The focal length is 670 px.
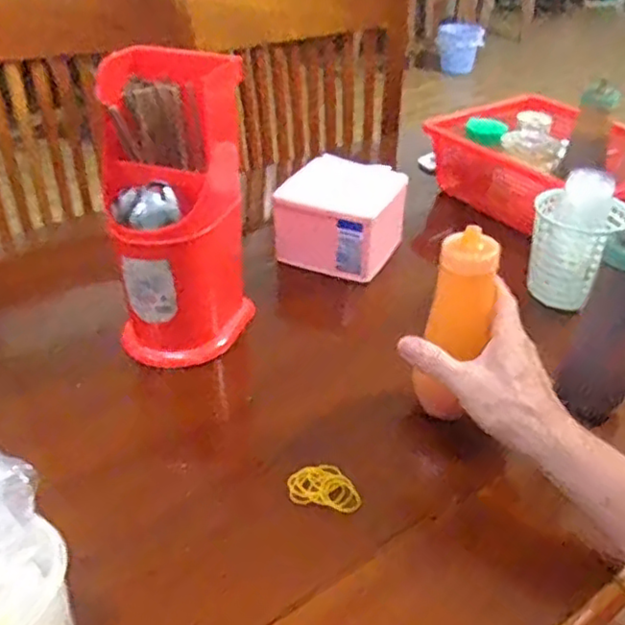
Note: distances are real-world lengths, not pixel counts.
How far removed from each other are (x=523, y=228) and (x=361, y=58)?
42.1cm

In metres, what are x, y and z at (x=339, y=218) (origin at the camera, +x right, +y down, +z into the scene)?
(0.030, -0.104, 0.734)

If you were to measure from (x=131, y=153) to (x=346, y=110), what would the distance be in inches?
23.43

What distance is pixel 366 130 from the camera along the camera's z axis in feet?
3.756

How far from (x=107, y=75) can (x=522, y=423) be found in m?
0.451

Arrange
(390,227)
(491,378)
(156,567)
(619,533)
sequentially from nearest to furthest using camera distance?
(619,533) < (491,378) < (390,227) < (156,567)

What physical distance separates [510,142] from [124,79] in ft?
1.572

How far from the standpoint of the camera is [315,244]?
77.2 cm

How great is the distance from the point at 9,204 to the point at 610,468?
89.9 cm

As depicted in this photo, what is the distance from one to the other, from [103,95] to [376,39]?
0.592 metres

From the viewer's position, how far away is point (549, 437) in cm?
46.1

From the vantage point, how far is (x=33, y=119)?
0.972 m

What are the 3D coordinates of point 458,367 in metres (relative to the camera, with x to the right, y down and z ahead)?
(0.112, 0.042, 0.508)

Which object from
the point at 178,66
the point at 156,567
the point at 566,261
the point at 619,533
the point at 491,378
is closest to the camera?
the point at 619,533

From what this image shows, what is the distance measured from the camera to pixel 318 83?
108.4 centimetres

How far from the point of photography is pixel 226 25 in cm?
94.9

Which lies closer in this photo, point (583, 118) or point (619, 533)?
point (619, 533)

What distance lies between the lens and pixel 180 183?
1.993 feet

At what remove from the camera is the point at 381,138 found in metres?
1.164

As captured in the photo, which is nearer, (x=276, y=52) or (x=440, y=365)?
(x=440, y=365)

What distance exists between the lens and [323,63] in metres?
1.066

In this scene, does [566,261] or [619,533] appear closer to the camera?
[619,533]

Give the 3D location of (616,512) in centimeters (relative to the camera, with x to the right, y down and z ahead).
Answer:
(20.0, 13.1, 43.6)
